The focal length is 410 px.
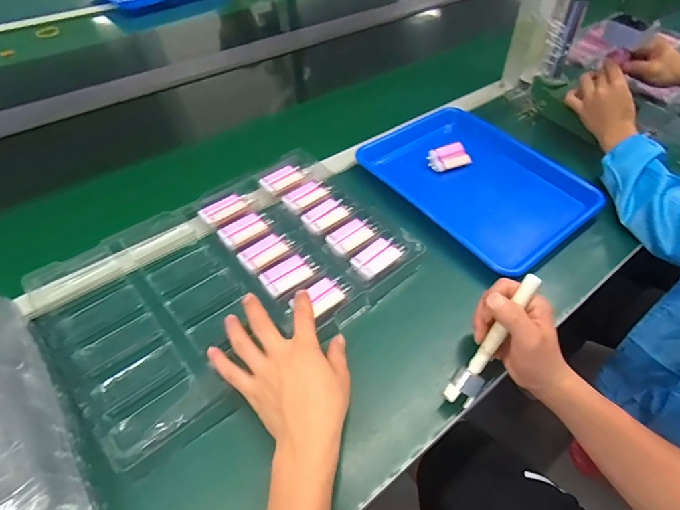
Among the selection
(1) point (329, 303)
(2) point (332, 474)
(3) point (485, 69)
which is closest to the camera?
(2) point (332, 474)

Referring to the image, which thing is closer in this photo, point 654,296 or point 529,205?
point 529,205

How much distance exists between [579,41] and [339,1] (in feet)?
4.263

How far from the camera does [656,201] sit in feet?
1.722

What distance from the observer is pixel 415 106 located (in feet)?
5.014

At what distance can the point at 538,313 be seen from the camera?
407 millimetres

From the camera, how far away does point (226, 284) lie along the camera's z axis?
1.799 ft

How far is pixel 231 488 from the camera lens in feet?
1.402

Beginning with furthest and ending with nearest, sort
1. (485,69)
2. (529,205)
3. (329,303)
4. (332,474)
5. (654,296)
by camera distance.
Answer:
(485,69)
(654,296)
(529,205)
(329,303)
(332,474)

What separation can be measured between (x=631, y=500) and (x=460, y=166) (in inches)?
19.53

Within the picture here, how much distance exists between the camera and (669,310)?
0.667 meters

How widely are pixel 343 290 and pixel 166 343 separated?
0.209 metres

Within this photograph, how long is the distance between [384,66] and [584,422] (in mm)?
1541

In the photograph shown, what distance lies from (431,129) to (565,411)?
508 mm

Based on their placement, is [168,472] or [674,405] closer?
[168,472]

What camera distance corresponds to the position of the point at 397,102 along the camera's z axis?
157.2 cm

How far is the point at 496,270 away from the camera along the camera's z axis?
0.518m

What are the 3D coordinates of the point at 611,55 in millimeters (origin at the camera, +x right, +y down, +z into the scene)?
(467, -343, 669)

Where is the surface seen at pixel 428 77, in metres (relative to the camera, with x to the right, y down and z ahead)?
(0.328, -0.654, 1.501)

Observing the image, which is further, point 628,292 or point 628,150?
point 628,292

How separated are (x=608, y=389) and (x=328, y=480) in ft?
2.583

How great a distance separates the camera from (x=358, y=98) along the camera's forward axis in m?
1.614

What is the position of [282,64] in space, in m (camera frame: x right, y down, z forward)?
(-0.228, -0.782, 1.728)
